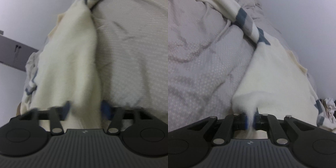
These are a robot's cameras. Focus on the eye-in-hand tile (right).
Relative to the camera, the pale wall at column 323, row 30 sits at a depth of ninety-two centimetres.
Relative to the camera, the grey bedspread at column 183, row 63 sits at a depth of seventeen centimetres.
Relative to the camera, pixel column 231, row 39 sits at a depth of twenty-seven centimetres.
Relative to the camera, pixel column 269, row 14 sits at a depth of one hundred nineteen centimetres.
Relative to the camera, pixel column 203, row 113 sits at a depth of seventeen centimetres.
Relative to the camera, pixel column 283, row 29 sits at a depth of one hundred seventeen centimetres.
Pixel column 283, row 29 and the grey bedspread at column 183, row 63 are one hundred twenty-nine centimetres apart.
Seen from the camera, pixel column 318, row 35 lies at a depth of ninety-seven centimetres.
